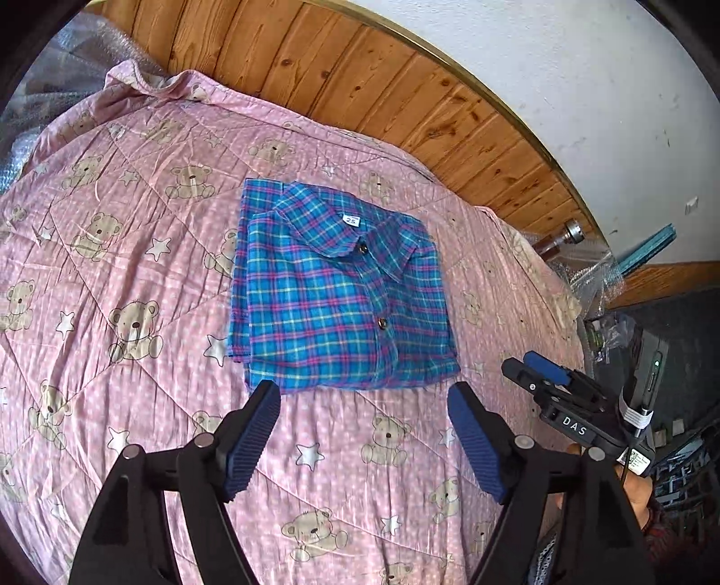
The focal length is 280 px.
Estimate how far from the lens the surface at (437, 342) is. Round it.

33cm or so.

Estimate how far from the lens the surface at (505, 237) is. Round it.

56cm or so.

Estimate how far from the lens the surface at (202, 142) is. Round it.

27cm or so.

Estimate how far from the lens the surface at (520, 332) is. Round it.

45cm or so.

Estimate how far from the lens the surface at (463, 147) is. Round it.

44cm or so.

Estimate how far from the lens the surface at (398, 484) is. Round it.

24cm or so.

